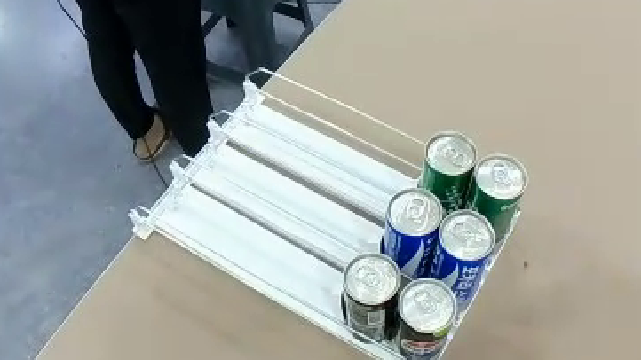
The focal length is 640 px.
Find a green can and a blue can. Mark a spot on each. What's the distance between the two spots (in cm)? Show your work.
Green can: at (450, 155), depth ≈ 60.7 cm
Blue can: at (414, 220), depth ≈ 57.7 cm
Offset across the image ≈ 7.6 cm
Depth offset = 60.7 - 57.7 = 3.0 cm
Straight-line distance = √(offset across the image² + depth offset²) = √(7.6² + 3.0²) = 8.2 cm
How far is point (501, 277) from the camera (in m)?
0.70
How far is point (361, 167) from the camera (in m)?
0.76
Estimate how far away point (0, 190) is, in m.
1.86
